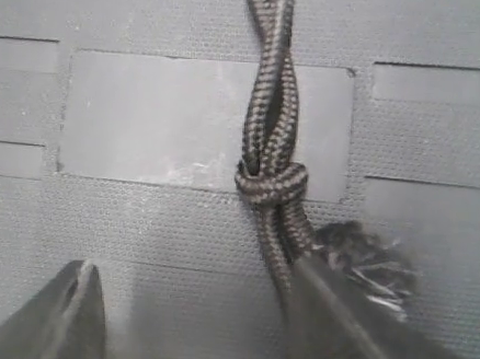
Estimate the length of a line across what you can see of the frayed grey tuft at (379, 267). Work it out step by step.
Actual size ≈ 3.2 cm
Endpoints: (324, 225), (412, 293)
Size in pixels = √((412 − 324)² + (293 − 225)²) = 111 px
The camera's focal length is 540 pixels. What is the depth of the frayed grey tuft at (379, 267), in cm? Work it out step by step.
Distance from the camera = focal length × actual size ÷ size in pixels = 540 × 3.2 ÷ 111 = 15.6 cm
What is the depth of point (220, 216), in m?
0.17
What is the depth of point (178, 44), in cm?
18.2
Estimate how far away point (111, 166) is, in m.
0.18
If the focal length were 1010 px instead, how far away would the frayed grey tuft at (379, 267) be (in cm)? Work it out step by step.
Distance from the camera = focal length × actual size ÷ size in pixels = 1010 × 3.2 ÷ 111 = 29.1 cm
